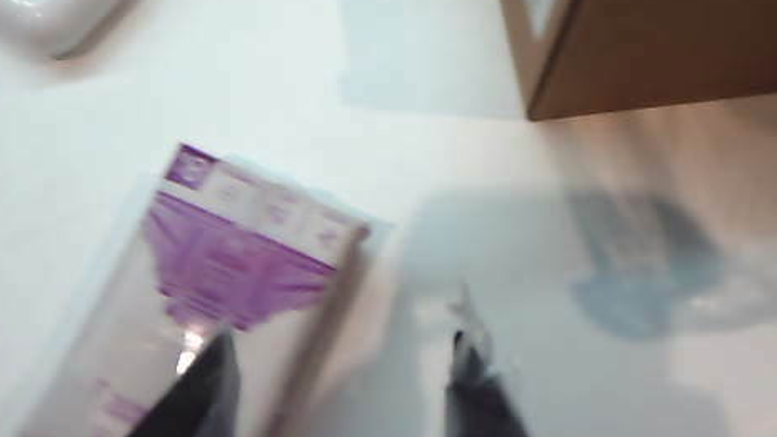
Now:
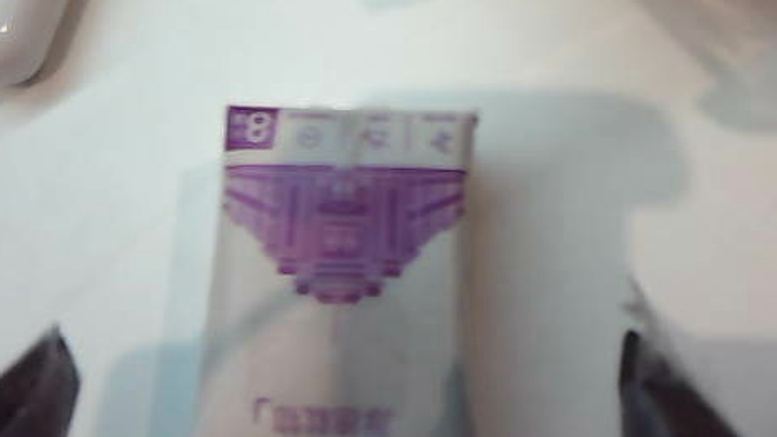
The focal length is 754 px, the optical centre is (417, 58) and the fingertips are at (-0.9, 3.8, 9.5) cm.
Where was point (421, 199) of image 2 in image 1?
[289, 278]
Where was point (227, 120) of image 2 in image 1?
[177, 154]
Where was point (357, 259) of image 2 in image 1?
[219, 304]
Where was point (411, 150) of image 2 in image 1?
[299, 235]
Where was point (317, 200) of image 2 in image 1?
[211, 246]
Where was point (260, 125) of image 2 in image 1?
[197, 169]
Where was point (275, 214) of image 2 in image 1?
[176, 244]
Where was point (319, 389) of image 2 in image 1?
[149, 393]
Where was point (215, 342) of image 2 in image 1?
[90, 326]
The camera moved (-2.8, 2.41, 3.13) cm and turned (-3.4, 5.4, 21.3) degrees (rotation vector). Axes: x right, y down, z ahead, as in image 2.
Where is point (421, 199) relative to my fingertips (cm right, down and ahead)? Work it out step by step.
Match in image 1: (289, 278)
Lens distortion: small
With the camera's turn undone = (289, 278) rotated by (3.4, -5.4, -21.3) degrees = (300, 278)
Shift in x = 300 - 421 = -121 px
Pixels from centre = 300 - 417 = -117 px
Depth = (focal length × move right - pixels from centre × move ahead) / shift = (754 × (-2.8) - (-117) × 3.13) / (-121) = (-2111.2 - (-366.21)) / (-121) = -1744.99 / (-121) = 14.4 cm
Right of the camera = (x - centre x) × depth / focal length = (421 - 417) × 14.4 / 754 = 0.1 cm
Down from the camera = (y - centre y) × depth / focal length = (199 - 58) × 14.4 / 754 = 2.7 cm
Offset = (right, down, depth) - fingertips = (0.1, 2.7, 14.4) - (-0.9, 3.8, 9.5) = (1.0, -1.1, 4.9) cm
Is that point where the fingertips would close? no
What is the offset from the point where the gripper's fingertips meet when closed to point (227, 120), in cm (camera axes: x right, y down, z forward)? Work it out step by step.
Match in image 1: (177, 154)
Lens distortion: small
With the camera's turn undone = (177, 154) rotated by (3.4, -5.4, -21.3) degrees = (145, 208)
Shift in y = 208 - 120 = 88 px
Pixels from centre = 208 - 58 = 150 px
Depth = (focal length × move down - pixels from centre × move ahead) / shift = (754 × 2.41 - 150 × 3.13) / 88 = (1817.14 - 469.5) / 88 = 1347.64 / 88 = 15.3 cm
Right of the camera = (x - centre x) × depth / focal length = (227 - 417) × 15.3 / 754 = -3.9 cm
Down from the camera = (y - centre y) × depth / focal length = (120 - 58) × 15.3 / 754 = 1.3 cm
Offset = (right, down, depth) - fingertips = (-3.9, 1.3, 15.3) - (-0.9, 3.8, 9.5) = (-3.0, -2.5, 5.8) cm
Is that point where the fingertips would close? no
